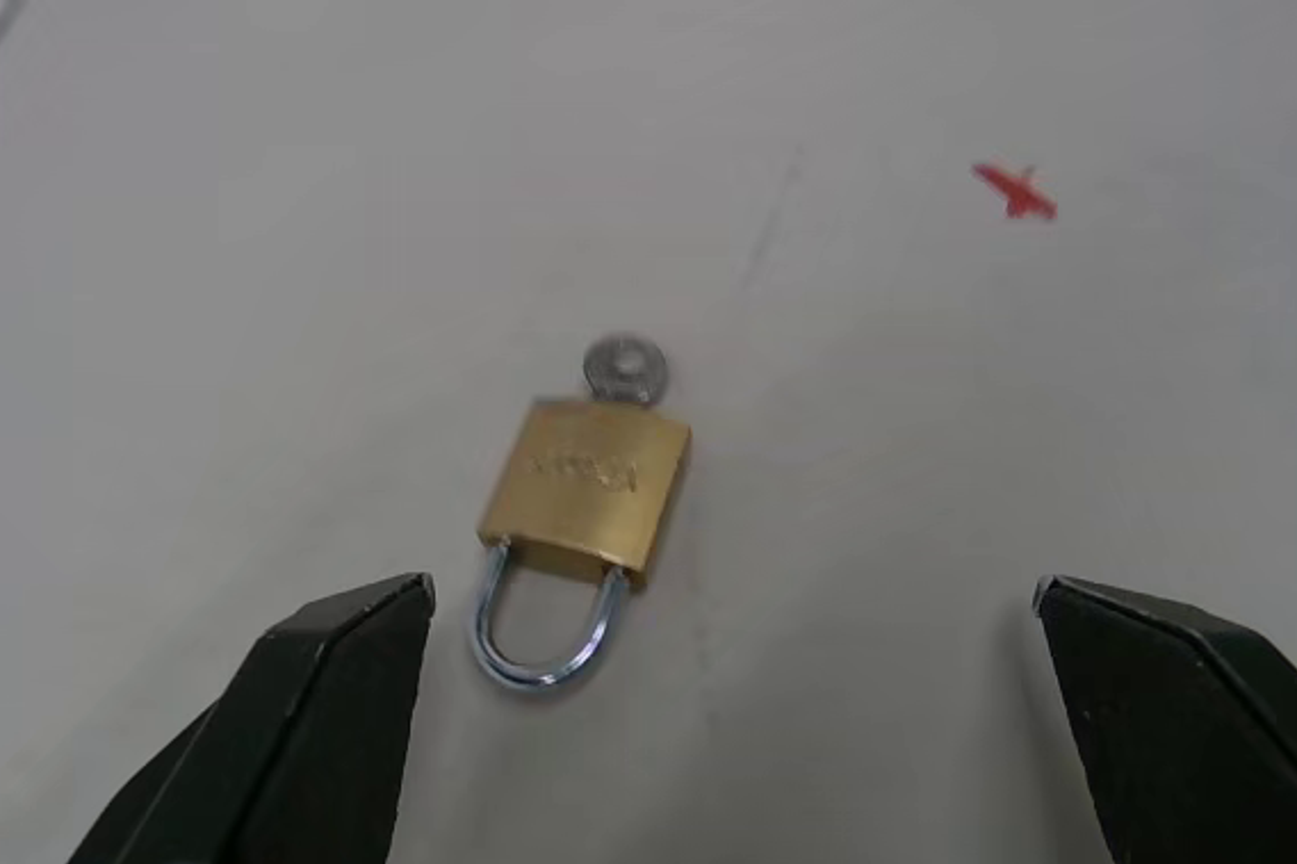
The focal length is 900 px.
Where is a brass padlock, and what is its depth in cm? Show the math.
Pixel: (589, 484)
Endpoints: (498, 486), (658, 540)
Size in the image = sqrt((658 - 498)^2 + (540 - 486)^2) = 169 px
Actual size ≈ 2.3 cm
Distance = focal length * actual size / size in the image = 900 * 2.3 / 169 = 12.2 cm
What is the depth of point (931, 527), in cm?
11.6
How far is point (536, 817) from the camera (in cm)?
10.3
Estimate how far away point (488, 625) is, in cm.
11.4
